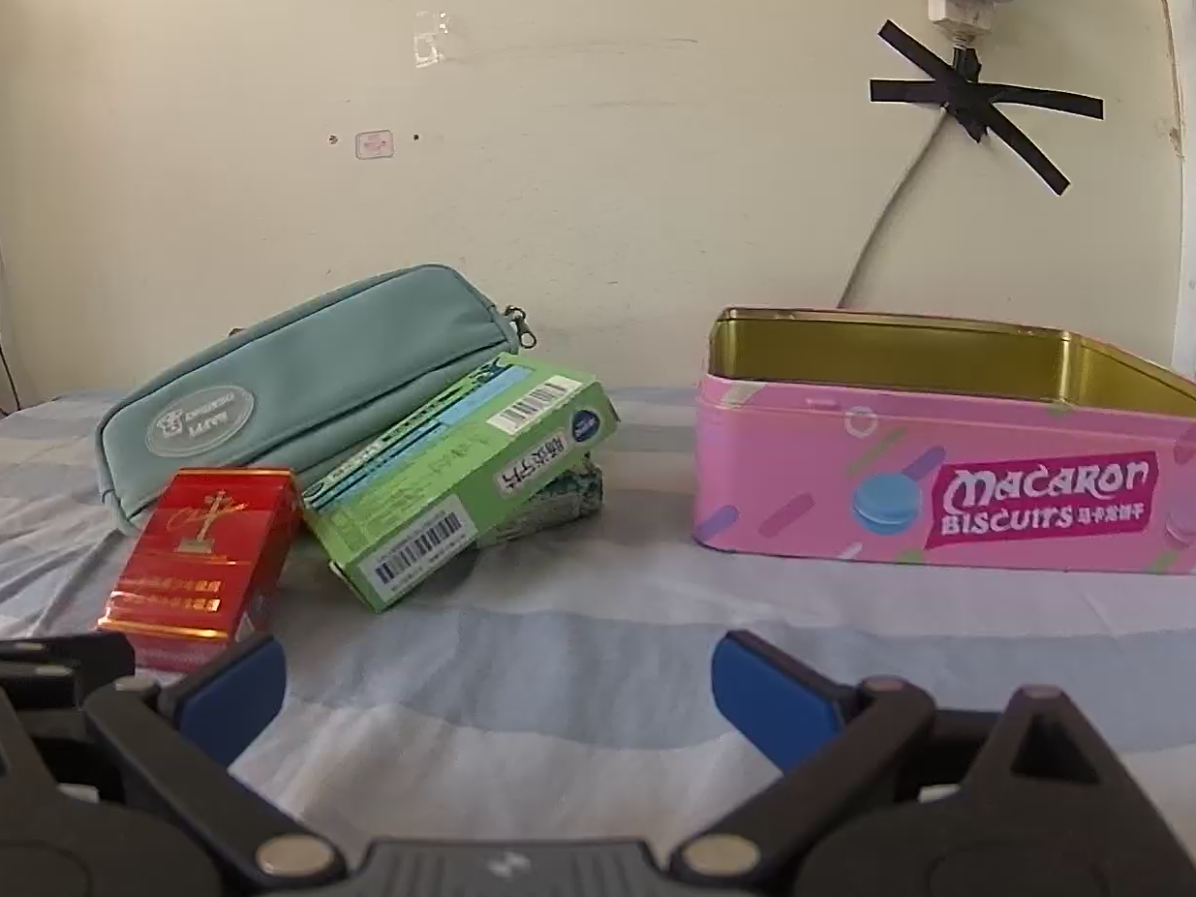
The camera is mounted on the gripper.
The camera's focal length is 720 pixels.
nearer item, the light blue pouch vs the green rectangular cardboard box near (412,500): the green rectangular cardboard box
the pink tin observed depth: 26.2 centimetres
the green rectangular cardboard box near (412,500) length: 12.3 centimetres
